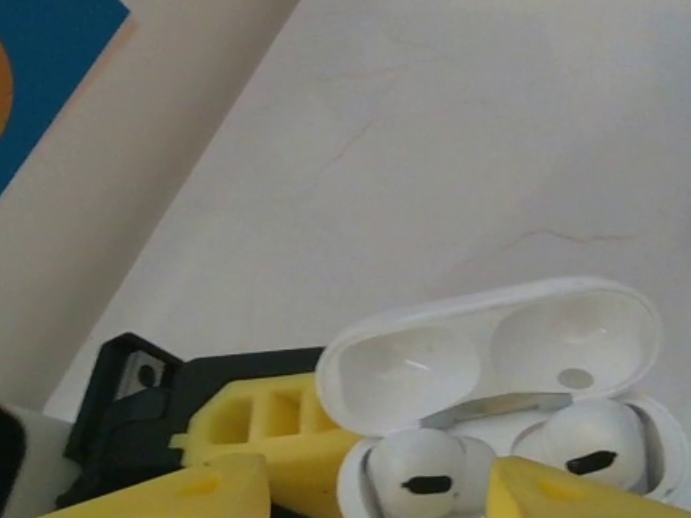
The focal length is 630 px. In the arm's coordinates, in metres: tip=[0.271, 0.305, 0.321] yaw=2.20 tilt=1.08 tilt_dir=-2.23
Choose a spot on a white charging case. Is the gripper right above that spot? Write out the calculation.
White charging case: at (501, 340)
Going straight down, the gripper lands at: (400, 495)
Gap right in the picture ≈ 0.019 m
Gap up in the picture ≈ 0.022 m
Picture right, in the arm's axes = (cos(yaw), sin(yaw)) = (cos(2.20), sin(2.20)) = (-0.589, 0.808)
Picture up, in the arm's axes = (-sin(yaw), cos(yaw)) = (-0.808, -0.589)
Move = gap right × picture right + gap up × picture up = 0.019 × (-0.589, 0.808) + 0.022 × (-0.808, -0.589) = (-0.029, 0.002) m
Target = tip + move = (0.271, 0.305) + (-0.029, 0.002) = (0.242, 0.307) m
Length of the move = √((-0.029)² + 0.002²) = 0.029 m
Lined up (within 0.02 m)? 0.029 ≥ 0.02, so no
